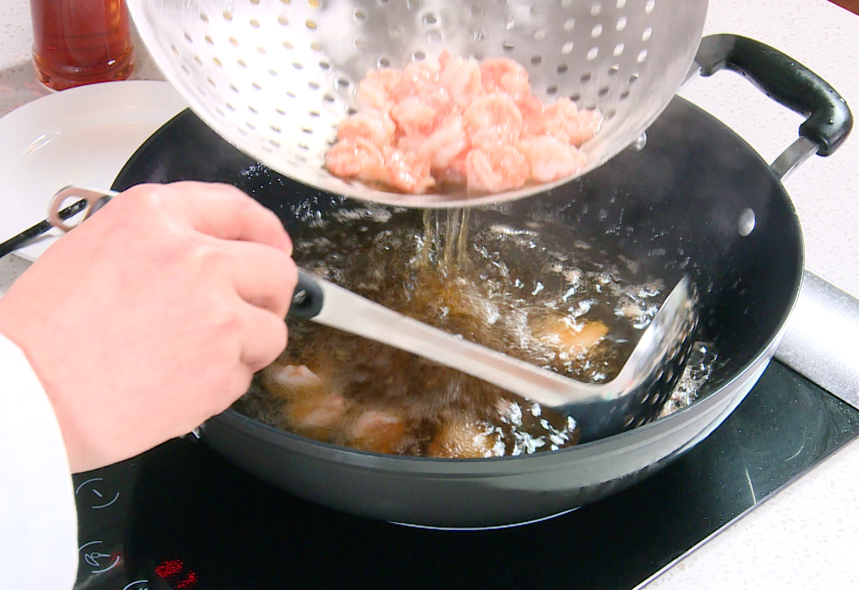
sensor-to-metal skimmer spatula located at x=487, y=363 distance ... 57 centimetres
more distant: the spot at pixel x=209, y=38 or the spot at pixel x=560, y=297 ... the spot at pixel x=560, y=297
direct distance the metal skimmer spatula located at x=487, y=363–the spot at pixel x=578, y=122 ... 13 centimetres
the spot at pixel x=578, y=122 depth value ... 61 centimetres
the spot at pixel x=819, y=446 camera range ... 62 centimetres
